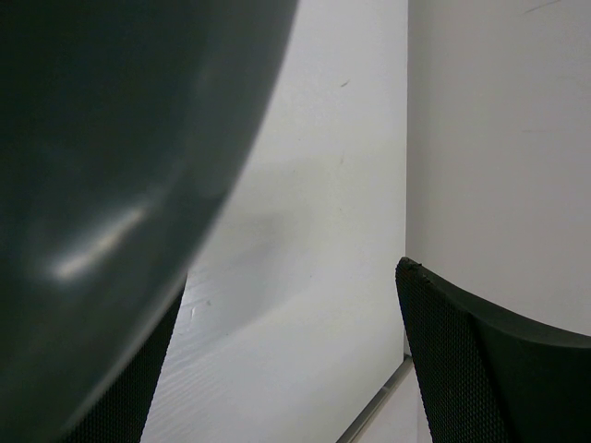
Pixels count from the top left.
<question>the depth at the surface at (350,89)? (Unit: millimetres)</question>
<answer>Around 283 millimetres</answer>
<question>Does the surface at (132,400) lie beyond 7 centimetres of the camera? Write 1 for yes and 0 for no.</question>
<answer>1</answer>
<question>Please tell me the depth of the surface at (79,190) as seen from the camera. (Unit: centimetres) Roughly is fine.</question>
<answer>Around 15 centimetres</answer>
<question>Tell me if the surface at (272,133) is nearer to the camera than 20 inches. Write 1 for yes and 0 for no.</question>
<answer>1</answer>
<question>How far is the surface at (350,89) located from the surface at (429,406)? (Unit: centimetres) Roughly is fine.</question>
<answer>Around 24 centimetres</answer>
